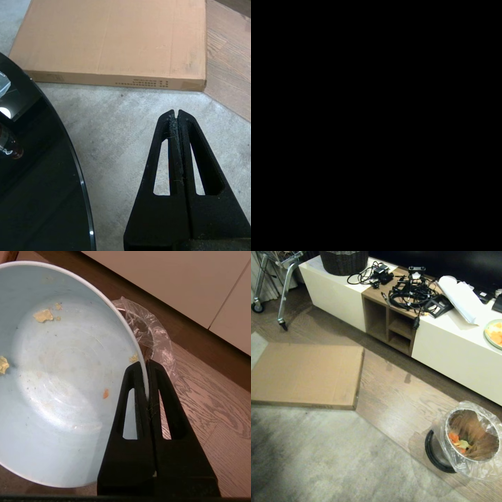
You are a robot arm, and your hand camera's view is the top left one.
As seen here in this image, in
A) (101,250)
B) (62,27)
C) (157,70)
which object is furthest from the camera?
(62,27)

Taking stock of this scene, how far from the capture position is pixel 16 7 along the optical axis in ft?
3.941

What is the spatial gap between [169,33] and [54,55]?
0.420 m

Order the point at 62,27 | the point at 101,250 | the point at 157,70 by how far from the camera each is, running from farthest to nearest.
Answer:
the point at 62,27
the point at 157,70
the point at 101,250

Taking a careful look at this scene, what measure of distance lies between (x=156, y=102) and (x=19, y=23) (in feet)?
2.362

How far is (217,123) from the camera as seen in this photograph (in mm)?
811

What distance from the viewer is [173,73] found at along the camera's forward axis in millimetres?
834

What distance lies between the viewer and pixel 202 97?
865 mm

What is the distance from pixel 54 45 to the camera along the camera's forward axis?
94.4 cm

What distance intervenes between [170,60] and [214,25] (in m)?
0.329

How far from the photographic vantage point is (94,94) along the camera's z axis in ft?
3.039

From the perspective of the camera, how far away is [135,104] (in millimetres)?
883

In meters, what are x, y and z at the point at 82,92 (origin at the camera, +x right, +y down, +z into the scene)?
(-0.152, -0.116, 0.935)

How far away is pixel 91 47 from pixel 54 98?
225 millimetres

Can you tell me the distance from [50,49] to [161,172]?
59.1 centimetres

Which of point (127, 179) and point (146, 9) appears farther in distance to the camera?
point (146, 9)

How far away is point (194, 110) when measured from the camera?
835 millimetres

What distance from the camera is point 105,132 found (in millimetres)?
855

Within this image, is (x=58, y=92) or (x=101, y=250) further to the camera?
(x=58, y=92)

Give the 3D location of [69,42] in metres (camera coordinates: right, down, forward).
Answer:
(-0.201, -0.301, 0.944)

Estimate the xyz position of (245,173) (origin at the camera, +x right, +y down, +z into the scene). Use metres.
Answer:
(0.364, 0.146, 0.724)

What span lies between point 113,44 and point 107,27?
0.086 meters

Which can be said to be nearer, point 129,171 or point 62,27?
point 129,171
